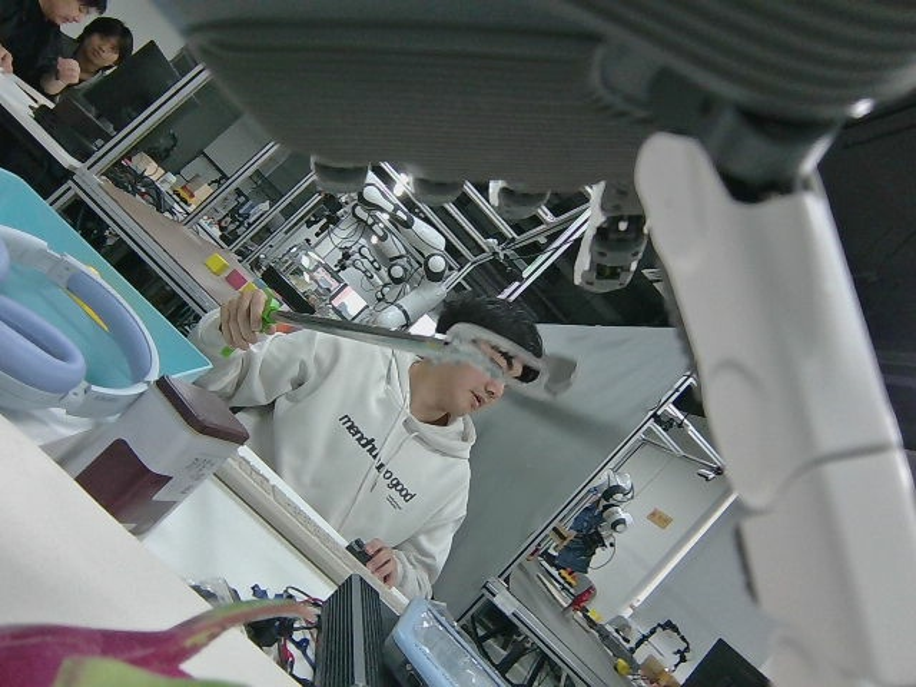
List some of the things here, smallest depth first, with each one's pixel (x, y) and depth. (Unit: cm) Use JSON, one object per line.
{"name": "lavender headphones", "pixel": [40, 367], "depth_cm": 41.5}
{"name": "teal tray", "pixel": [20, 208], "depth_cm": 76.6}

